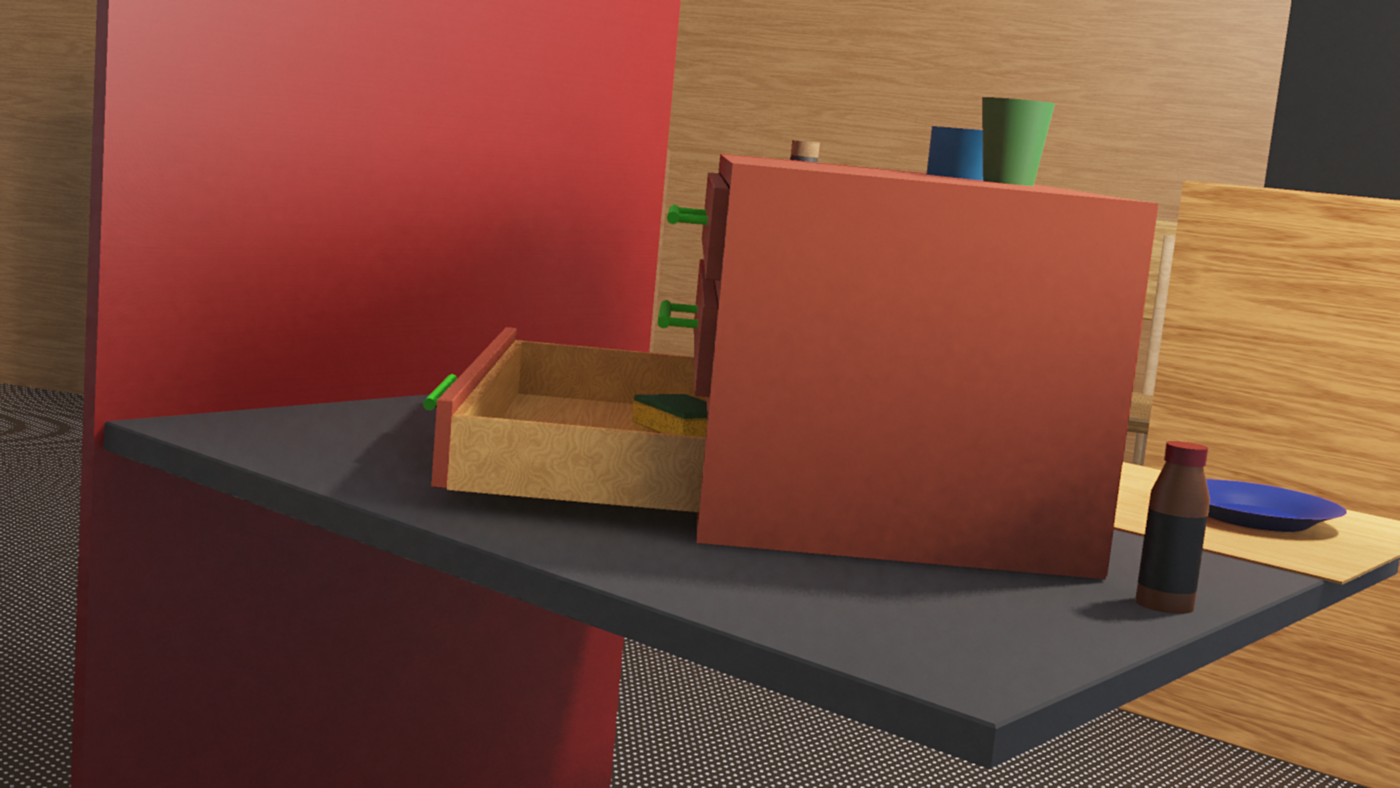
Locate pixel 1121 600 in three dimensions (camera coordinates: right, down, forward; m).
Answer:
(0.313, 0.153, 1.208)

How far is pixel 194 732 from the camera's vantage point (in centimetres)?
163.4

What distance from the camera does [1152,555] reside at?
1188 mm

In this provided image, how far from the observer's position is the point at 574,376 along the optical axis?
171.6 cm

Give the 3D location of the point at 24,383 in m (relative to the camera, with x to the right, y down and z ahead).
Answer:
(-2.049, -0.032, 4.931)

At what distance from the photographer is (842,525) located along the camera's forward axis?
1247mm

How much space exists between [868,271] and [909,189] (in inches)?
2.66

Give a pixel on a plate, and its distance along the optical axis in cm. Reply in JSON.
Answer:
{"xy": [1268, 505], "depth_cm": 157.4}

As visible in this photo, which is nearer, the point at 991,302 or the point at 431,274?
the point at 991,302

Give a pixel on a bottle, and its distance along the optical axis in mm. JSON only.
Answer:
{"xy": [1175, 531], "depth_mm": 1176}

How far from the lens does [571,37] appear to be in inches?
73.59

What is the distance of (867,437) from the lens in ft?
4.056

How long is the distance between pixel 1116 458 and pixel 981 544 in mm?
122

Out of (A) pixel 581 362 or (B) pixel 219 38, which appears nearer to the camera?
(B) pixel 219 38

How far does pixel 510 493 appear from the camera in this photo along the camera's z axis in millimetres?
1270

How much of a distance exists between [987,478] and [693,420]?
14.87 inches

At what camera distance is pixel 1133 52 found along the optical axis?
159.26 inches

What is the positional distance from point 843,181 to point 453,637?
90.5 centimetres

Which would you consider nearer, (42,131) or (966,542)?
(966,542)
